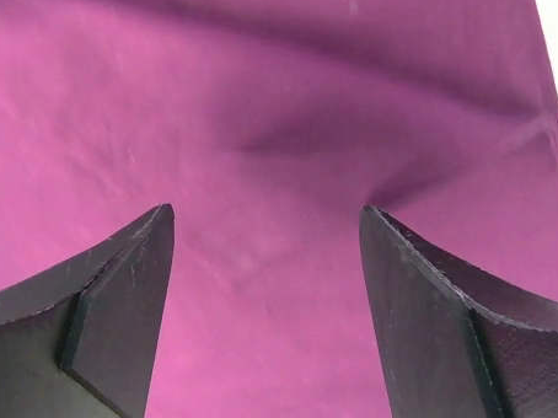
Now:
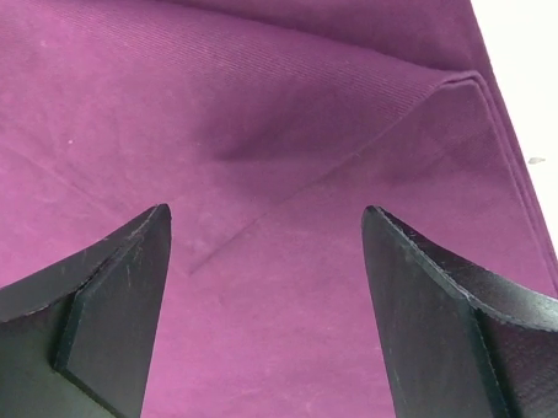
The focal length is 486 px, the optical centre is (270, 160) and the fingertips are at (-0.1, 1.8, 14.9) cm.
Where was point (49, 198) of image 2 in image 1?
[107, 207]
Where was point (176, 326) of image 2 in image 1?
[221, 335]
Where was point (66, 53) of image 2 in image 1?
[139, 70]
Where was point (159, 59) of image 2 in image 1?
[229, 80]
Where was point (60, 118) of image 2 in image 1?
[125, 132]
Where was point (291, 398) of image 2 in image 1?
[328, 408]
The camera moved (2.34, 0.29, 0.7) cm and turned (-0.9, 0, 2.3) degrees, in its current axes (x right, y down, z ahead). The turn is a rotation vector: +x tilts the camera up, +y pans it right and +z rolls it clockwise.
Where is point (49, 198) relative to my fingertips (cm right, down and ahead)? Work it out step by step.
Same point in image 1: (107, 207)
Lens distortion: small
Without the rotation = (107, 207) rotated by (0.9, 0, -2.3) degrees = (109, 206)
Disparity in x = 109 − 49 = 60 px
Pixels from centre = 109 − 270 = -161 px
Depth = (focal length × move right − pixels from centre × move ahead) ÷ disparity = (486 × 2.34 − (-161) × 0.7) ÷ 60 = (1137.24 − (-112.7)) ÷ 60 = 1249.94 ÷ 60 = 20.8 cm
Right of the camera = (x − centre x) × depth ÷ focal length = (49 − 270) × 20.8 ÷ 486 = -9.5 cm
Down from the camera = (y − centre y) × depth ÷ focal length = (198 − 160) × 20.8 ÷ 486 = 1.6 cm
From the fingertips = (right, down, depth) − fingertips = (-9.5, 1.6, 20.8) − (-0.1, 1.8, 14.9) = (-9.4, -0.2, 5.9) cm
Between the fingers? no
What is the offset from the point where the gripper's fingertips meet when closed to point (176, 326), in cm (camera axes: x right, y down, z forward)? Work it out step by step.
Same point in image 1: (221, 335)
Lens distortion: small
Without the rotation = (221, 335) rotated by (0.9, 0, -2.3) degrees = (228, 328)
Disparity in x = 228 − 176 = 52 px
Pixels from centre = 228 − 270 = -42 px
Depth = (focal length × move right − pixels from centre × move ahead) ÷ disparity = (486 × 2.34 − (-42) × 0.7) ÷ 52 = (1137.24 − (-29.4)) ÷ 52 = 1166.64 ÷ 52 = 22.4 cm
Right of the camera = (x − centre x) × depth ÷ focal length = (176 − 270) × 22.4 ÷ 486 = -4.3 cm
Down from the camera = (y − centre y) × depth ÷ focal length = (326 − 160) × 22.4 ÷ 486 = 7.7 cm
From the fingertips = (right, down, depth) − fingertips = (-4.3, 7.7, 22.4) − (-0.1, 1.8, 14.9) = (-4.2, 5.9, 7.5) cm
Between the fingers? no
